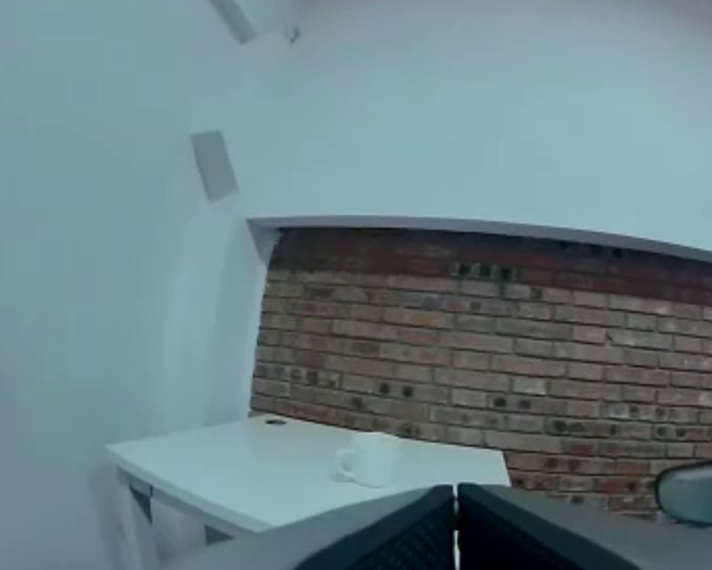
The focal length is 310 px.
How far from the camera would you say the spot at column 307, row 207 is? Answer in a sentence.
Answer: Along the camera's viewing axis, the spot at column 307, row 207 is 102.6 cm out.
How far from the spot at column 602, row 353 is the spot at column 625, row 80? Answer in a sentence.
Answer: The distance from the spot at column 625, row 80 to the spot at column 602, row 353 is 96.4 cm.
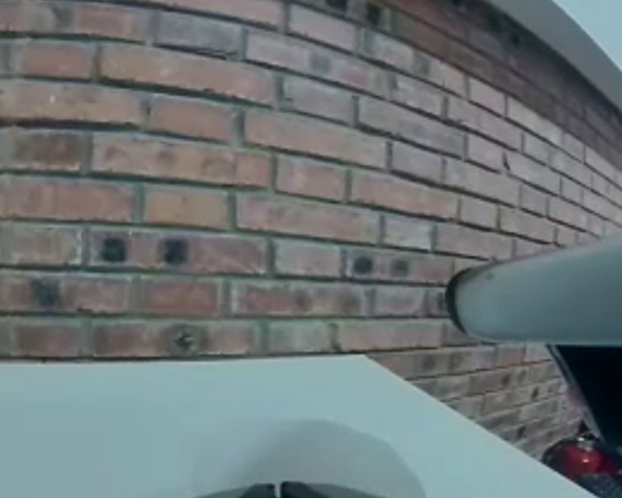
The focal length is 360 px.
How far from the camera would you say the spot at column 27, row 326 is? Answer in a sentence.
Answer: Along the camera's viewing axis, the spot at column 27, row 326 is 35.4 cm out.
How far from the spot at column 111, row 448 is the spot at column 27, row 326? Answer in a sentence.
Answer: The distance from the spot at column 27, row 326 to the spot at column 111, row 448 is 23.1 cm.
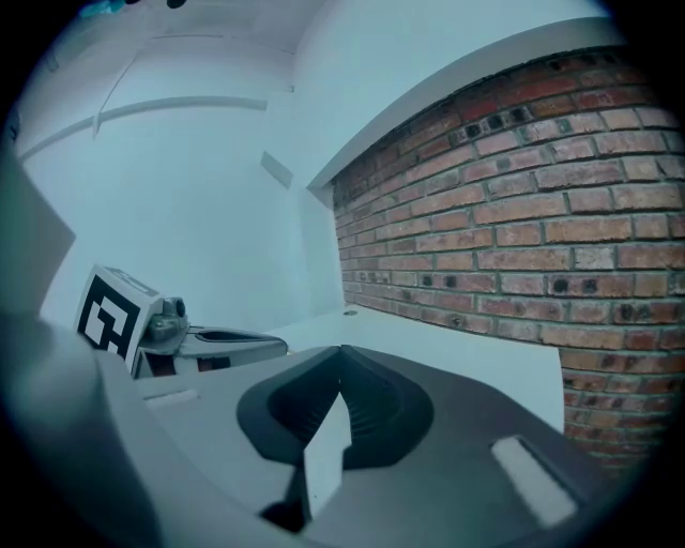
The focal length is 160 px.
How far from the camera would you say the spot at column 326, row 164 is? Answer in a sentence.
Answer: Along the camera's viewing axis, the spot at column 326, row 164 is 59.9 cm out.
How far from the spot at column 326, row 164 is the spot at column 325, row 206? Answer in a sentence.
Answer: The distance from the spot at column 325, row 206 to the spot at column 326, row 164 is 25.6 cm.
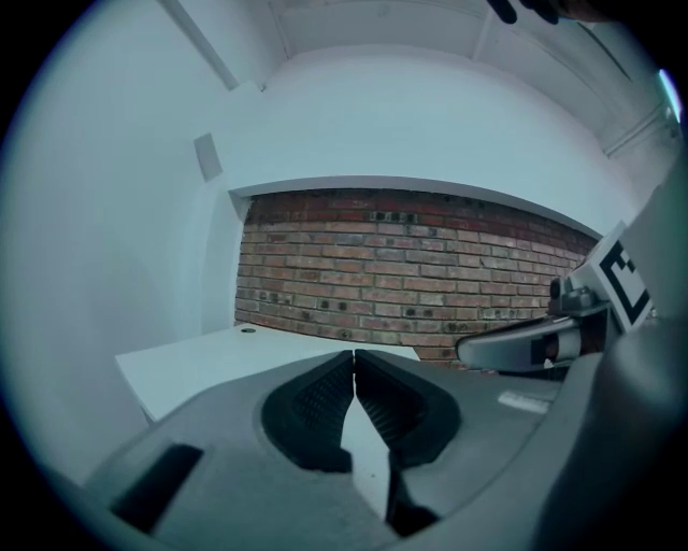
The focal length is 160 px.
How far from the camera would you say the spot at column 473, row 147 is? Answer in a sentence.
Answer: Along the camera's viewing axis, the spot at column 473, row 147 is 48.6 cm out.
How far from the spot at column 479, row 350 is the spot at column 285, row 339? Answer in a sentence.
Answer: The distance from the spot at column 285, row 339 to the spot at column 479, row 350 is 64.4 cm.
